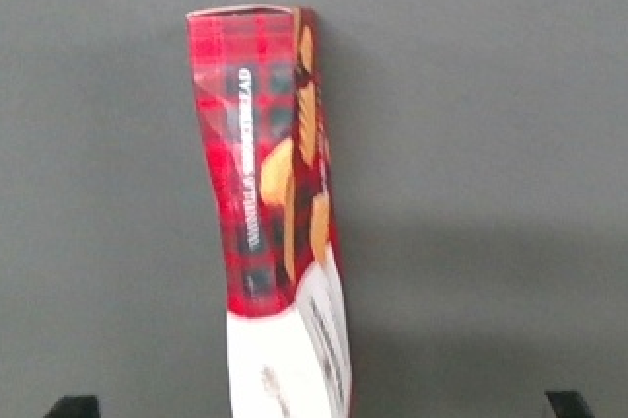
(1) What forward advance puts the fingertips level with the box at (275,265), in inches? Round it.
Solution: 6 inches
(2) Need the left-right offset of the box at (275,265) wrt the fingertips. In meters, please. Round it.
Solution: 0.03 meters to the left
